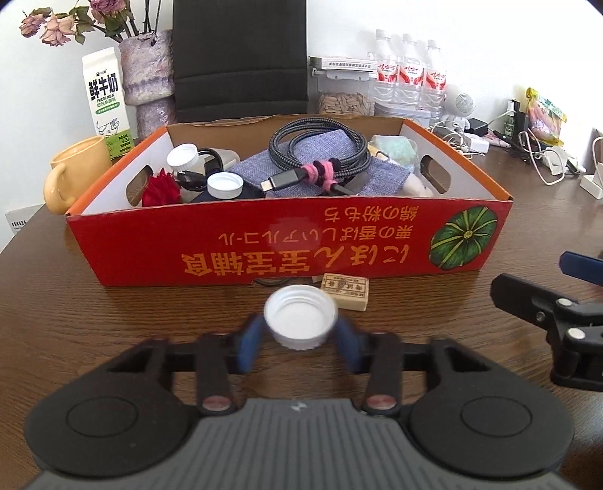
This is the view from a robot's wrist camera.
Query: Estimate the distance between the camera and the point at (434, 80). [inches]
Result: 19.0
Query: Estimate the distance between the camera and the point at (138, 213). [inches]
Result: 5.9
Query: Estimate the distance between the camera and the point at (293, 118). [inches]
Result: 13.0
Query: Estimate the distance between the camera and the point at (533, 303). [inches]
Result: 4.2
